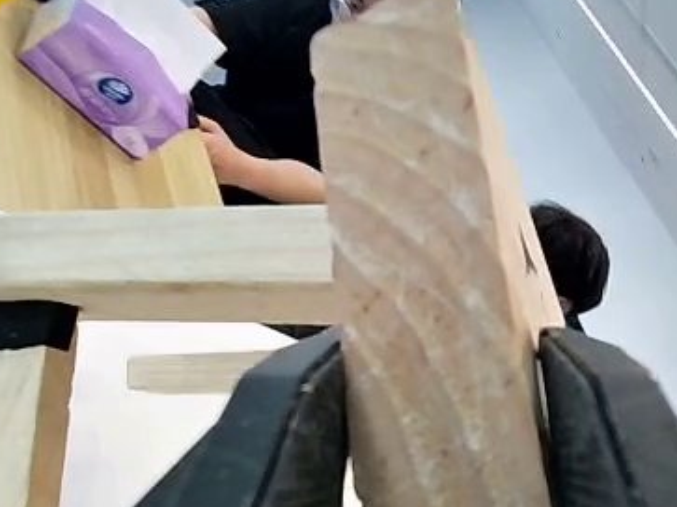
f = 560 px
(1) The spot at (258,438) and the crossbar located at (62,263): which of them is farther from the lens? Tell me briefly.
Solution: My answer is the crossbar located at (62,263).
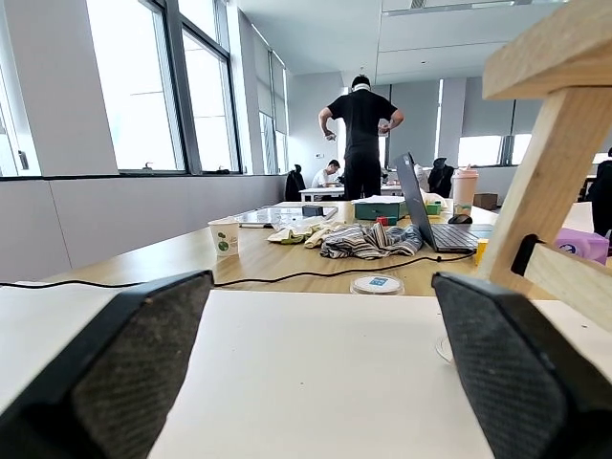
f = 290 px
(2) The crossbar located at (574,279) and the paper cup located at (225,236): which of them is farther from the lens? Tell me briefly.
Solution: My answer is the paper cup.
